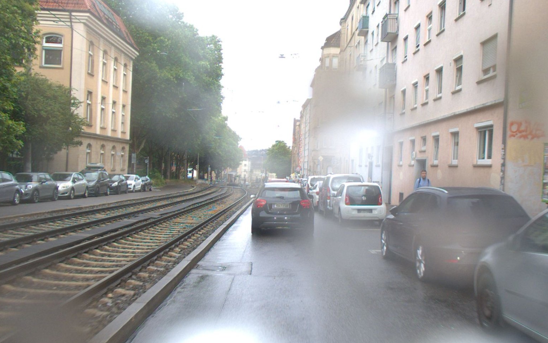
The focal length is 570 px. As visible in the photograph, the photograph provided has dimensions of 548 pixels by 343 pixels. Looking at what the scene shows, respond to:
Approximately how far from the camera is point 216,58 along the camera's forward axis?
76.0 meters

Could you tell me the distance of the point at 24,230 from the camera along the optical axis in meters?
15.2

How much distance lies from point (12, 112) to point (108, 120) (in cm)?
2136

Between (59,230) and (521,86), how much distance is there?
38.6ft

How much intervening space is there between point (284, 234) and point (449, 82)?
11327mm

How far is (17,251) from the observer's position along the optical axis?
11346 mm

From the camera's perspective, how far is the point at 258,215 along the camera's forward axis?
15399 mm

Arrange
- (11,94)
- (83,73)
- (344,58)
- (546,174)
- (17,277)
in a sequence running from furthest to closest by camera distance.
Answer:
(344,58) > (83,73) > (11,94) > (546,174) > (17,277)

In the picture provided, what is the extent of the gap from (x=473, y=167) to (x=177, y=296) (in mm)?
15024

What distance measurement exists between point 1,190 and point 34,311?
19590 mm

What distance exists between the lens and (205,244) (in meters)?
12.3

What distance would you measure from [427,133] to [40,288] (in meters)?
21.0

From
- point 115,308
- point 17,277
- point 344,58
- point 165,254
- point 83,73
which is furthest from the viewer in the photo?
point 344,58

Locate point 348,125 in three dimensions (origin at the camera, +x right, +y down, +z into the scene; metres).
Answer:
(7.14, -4.15, 54.66)

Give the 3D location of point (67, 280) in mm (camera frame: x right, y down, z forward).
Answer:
(-3099, 1564, 8722)

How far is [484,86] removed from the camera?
19.2m

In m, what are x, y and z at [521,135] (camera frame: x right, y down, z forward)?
(7.24, -1.01, 16.54)

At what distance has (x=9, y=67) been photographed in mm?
28696

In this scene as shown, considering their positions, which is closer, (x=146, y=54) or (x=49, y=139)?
(x=49, y=139)

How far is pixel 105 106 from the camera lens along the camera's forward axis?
2169 inches

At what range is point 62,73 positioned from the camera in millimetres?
47800

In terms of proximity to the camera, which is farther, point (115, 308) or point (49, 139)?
point (49, 139)
